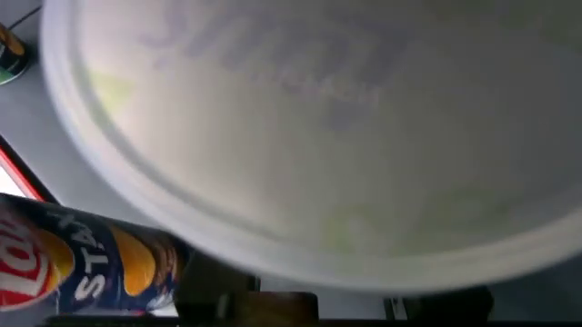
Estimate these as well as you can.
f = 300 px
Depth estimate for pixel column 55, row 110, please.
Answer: 32.4 cm.
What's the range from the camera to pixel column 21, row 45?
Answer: 33.9 cm.
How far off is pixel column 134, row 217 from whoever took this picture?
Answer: 26.8 cm.
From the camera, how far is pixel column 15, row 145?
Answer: 30.8 cm.
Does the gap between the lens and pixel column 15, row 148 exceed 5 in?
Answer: Yes.
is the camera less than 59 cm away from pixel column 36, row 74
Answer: Yes.
